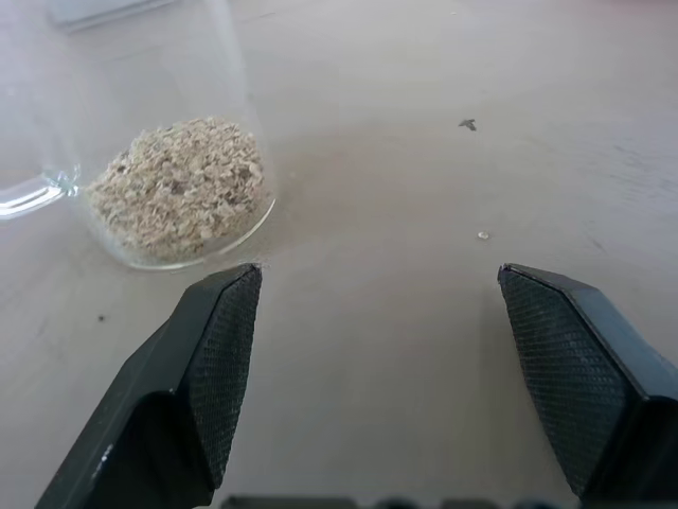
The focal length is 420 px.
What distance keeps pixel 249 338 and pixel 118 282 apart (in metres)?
0.07

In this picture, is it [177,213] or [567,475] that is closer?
[567,475]

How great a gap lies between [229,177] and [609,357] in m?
0.12

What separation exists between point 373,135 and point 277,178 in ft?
0.13

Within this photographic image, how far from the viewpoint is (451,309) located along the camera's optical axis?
4.18 inches

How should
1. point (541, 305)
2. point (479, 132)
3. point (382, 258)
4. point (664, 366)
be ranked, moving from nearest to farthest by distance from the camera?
point (664, 366)
point (541, 305)
point (382, 258)
point (479, 132)

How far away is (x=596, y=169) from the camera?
133mm

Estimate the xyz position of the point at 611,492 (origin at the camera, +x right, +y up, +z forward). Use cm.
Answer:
(4.2, -3.6, 6.4)

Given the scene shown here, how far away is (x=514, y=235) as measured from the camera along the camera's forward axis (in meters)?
0.12

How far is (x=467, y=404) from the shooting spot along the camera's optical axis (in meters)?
0.09

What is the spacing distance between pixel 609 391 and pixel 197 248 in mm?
111

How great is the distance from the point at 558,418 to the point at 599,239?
0.06m

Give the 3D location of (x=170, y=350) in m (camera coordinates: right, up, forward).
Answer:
(-0.026, -0.014, 0.065)

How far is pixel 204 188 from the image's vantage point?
134 mm

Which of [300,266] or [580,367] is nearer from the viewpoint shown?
[580,367]

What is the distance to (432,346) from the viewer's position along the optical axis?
0.10 m

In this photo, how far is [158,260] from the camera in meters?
0.13

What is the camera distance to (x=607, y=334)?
0.07 metres

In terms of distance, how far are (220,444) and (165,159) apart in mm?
101

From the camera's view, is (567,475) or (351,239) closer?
(567,475)

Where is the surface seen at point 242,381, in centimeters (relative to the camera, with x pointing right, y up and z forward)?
(-1.8, -2.4, 8.0)

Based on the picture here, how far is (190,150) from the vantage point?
0.14 m

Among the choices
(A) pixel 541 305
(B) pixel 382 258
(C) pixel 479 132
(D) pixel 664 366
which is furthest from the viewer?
(C) pixel 479 132
